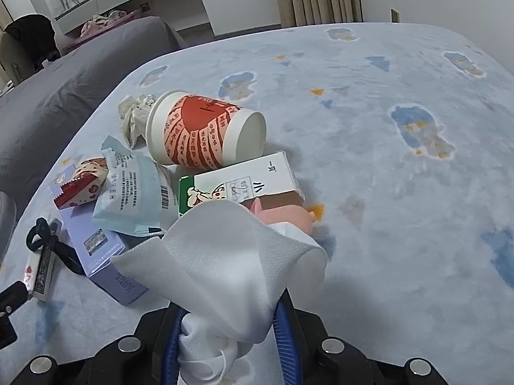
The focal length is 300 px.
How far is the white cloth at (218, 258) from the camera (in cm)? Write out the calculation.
Real span: about 5.5 cm
Edges: (188, 211), (266, 334)
Apparent span = sqrt((266 - 188)^2 + (334 - 211)^2) = 146 px
Depth = focal length * real span / apparent span = 300 * 5.5 / 146 = 11.3 cm
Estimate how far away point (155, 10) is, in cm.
214.8
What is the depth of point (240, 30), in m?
1.796
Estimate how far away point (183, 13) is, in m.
2.147
